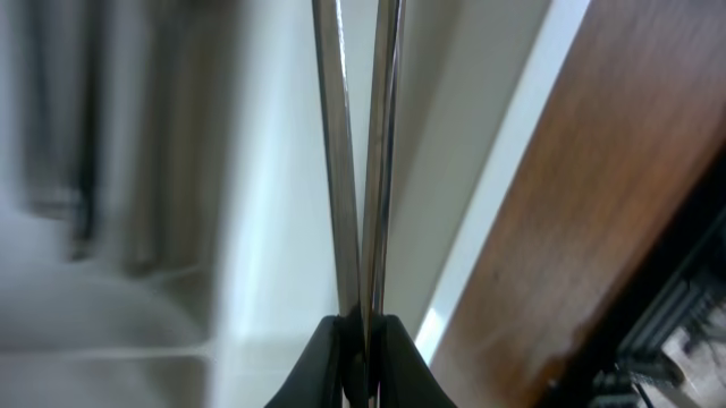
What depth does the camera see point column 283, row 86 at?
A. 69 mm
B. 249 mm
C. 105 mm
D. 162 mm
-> D
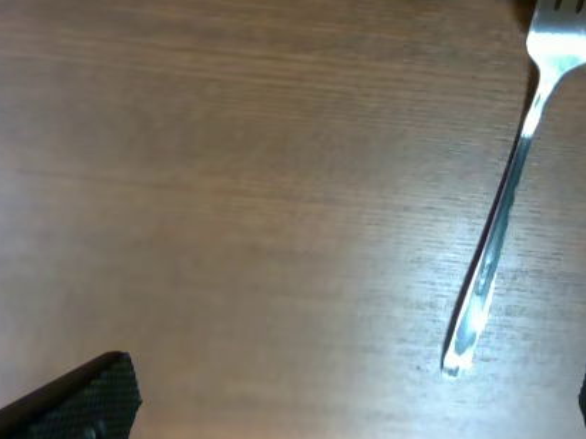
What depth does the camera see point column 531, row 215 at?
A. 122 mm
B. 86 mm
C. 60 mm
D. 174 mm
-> D
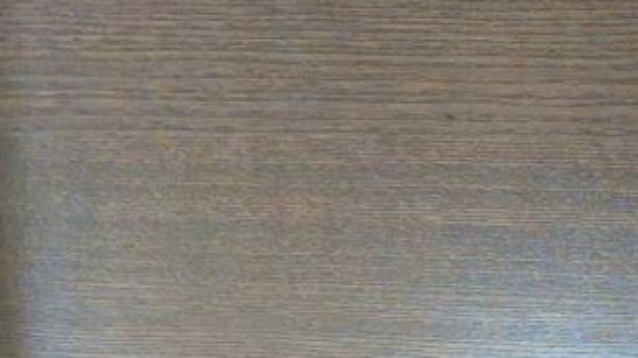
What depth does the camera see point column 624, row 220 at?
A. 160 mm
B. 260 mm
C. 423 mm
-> B
